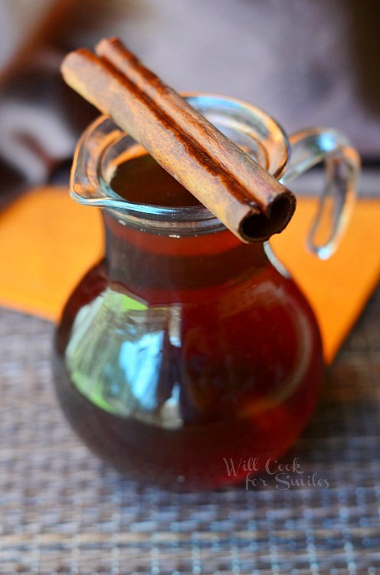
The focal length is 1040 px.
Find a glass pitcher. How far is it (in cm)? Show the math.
Pixel: (191, 311)
Edge pixels: (161, 483), (234, 100)
Apparent size = sqrt((234 - 161)^2 + (483 - 100)^2) = 390 px
Actual size: about 10.9 cm
Depth = focal length * actual size / apparent size = 1040 * 10.9 / 390 = 29.1 cm
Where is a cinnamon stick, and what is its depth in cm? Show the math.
Pixel: (181, 140)
Edge pixels: (78, 50), (283, 228)
Apparent size = sqrt((283 - 78)^2 + (228 - 50)^2) = 271 px
Actual size: about 7.1 cm
Depth = focal length * actual size / apparent size = 1040 * 7.1 / 271 = 27.2 cm
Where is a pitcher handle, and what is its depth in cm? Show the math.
Pixel: (335, 183)
Edge pixels: (321, 128), (333, 252)
Apparent size = sqrt((333 - 321)^2 + (252 - 128)^2) = 125 px
Actual size: about 4.1 cm
Depth = focal length * actual size / apparent size = 1040 * 4.1 / 125 = 34.1 cm
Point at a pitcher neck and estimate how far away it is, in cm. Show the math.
Pixel: (175, 261)
Edge pixels: (106, 256), (265, 264)
Apparent size = sqrt((265 - 106)^2 + (264 - 256)^2) = 159 px
Actual size: about 4.3 cm
Depth = focal length * actual size / apparent size = 1040 * 4.3 / 159 = 28.1 cm
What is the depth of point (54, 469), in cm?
32.7
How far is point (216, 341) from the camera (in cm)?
28.5
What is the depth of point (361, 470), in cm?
32.2
